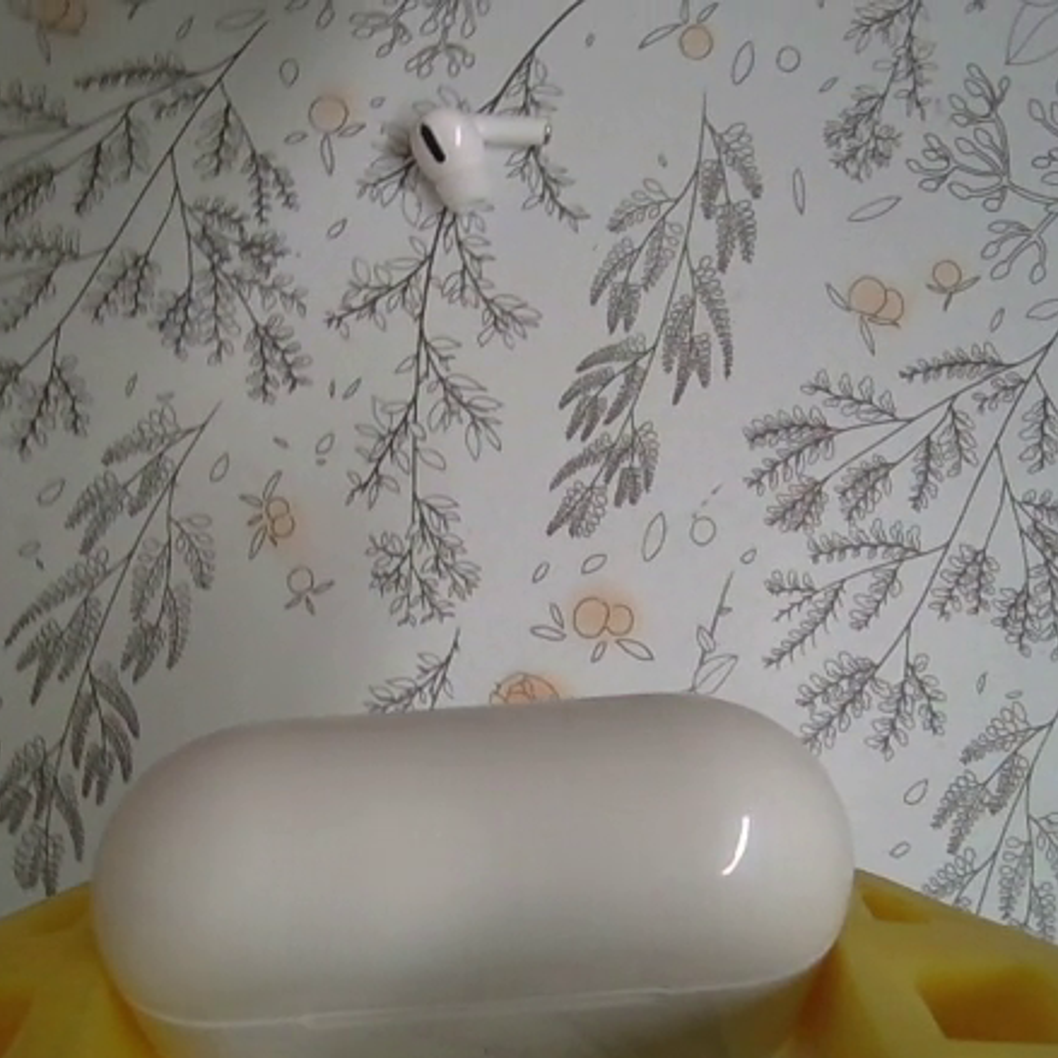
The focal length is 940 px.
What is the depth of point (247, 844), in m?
0.064
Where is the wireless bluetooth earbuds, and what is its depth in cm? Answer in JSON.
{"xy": [459, 145], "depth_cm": 20.3}
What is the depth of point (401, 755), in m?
0.068
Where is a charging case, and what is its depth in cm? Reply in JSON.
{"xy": [471, 892], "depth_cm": 6.4}
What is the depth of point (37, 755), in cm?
19.9
